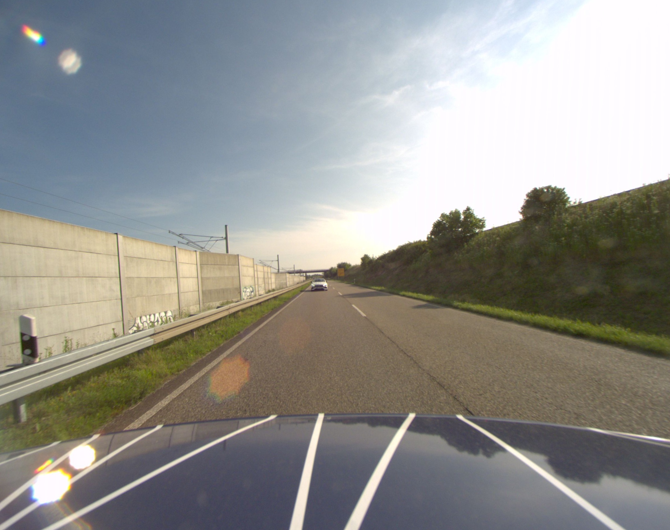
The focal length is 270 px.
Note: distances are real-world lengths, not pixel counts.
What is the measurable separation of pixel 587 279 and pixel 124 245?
19.8m

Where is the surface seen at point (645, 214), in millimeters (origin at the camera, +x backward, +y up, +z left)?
(-11311, 1938, -12053)

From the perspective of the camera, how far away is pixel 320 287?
29.4m

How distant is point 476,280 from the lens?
57.7 ft

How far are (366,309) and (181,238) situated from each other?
72.0ft

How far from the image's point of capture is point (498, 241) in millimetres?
19801

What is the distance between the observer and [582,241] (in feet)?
43.0

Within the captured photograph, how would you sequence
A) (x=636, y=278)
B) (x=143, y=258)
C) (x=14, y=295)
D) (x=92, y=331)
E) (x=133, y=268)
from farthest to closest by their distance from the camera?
(x=143, y=258) → (x=133, y=268) → (x=92, y=331) → (x=636, y=278) → (x=14, y=295)

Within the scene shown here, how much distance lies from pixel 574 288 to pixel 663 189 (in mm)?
6349

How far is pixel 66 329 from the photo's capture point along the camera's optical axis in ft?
29.9

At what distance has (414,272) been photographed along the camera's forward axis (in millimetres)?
32598

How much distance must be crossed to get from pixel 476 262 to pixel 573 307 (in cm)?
1045

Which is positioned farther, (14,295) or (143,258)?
(143,258)

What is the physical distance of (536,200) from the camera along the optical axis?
19365 millimetres

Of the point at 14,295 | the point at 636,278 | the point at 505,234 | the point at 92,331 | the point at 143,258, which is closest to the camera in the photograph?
the point at 14,295

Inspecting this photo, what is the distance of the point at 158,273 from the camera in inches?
589

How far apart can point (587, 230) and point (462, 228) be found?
613 inches

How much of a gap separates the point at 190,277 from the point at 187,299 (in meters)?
1.61

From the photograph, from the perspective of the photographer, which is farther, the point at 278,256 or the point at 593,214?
the point at 278,256

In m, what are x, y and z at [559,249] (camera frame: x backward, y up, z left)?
(-13.46, 0.71, -10.61)

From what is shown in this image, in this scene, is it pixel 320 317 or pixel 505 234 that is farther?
pixel 505 234

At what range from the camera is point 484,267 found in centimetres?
1890

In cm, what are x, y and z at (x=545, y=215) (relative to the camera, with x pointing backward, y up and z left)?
(-1916, 325, -1409)
